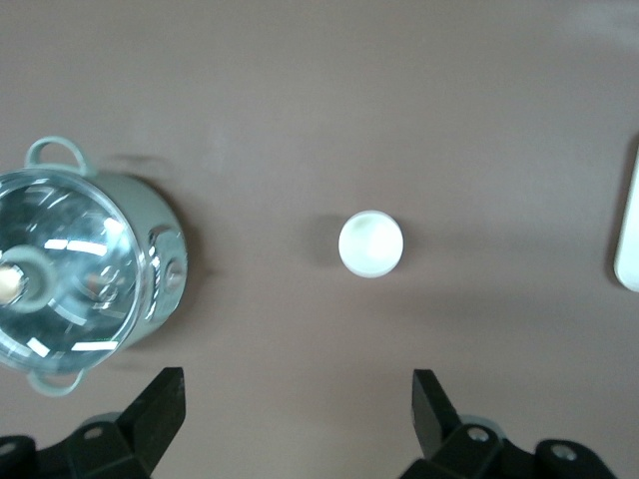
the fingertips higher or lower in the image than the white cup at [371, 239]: lower
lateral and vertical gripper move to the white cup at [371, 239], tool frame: right: 6.9 cm / up: 4.0 cm
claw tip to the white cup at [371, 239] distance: 31.5 cm
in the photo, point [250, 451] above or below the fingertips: below
